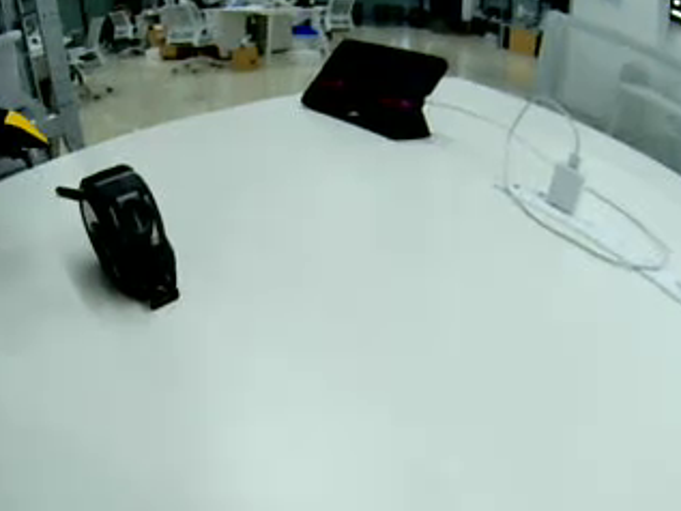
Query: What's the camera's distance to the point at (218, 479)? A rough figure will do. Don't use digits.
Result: twenty centimetres
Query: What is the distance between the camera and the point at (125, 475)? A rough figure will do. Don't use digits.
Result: nineteen centimetres
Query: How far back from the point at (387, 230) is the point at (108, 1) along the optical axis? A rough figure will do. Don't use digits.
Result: four hundred twenty-four centimetres
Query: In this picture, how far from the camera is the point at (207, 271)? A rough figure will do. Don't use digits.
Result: thirty-three centimetres
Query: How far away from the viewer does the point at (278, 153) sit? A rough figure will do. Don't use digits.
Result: fifty-three centimetres
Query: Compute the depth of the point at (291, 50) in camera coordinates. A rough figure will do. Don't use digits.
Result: four hundred thirty-three centimetres
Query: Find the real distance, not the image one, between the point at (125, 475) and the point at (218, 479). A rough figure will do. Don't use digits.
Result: five centimetres
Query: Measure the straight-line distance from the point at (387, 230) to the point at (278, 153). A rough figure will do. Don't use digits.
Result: twenty centimetres
